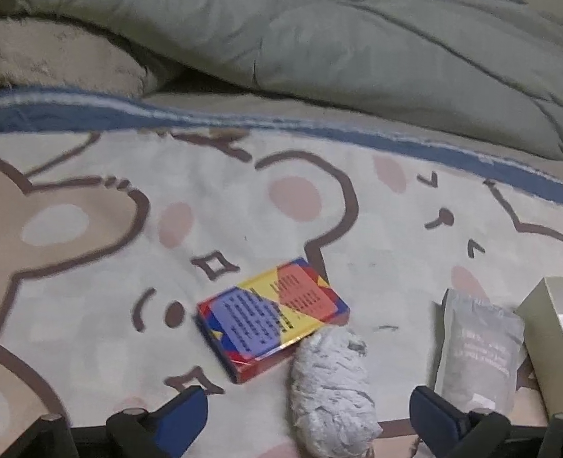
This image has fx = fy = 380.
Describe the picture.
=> A small blue, yellow and red box, a crumpled white wad, a grey sachet and part of a pale box lie on a cartoon-patterned cloth with a blue border, with grey-green fabric behind and dark gripper tips at the bottom edge.
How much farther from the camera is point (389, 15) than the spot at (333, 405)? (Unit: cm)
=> 35.0
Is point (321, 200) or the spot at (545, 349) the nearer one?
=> spot at (545, 349)
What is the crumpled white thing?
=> It looks like a wad of crumpled white paper or tissue, roughly oval in shape.
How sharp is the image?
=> It is rather soft and grainy, with fine print too blurred to read clearly.
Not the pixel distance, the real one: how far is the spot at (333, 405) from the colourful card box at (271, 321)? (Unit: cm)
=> 7.7
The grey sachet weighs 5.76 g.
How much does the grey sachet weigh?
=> The grey sachet weighs 5.76 g.
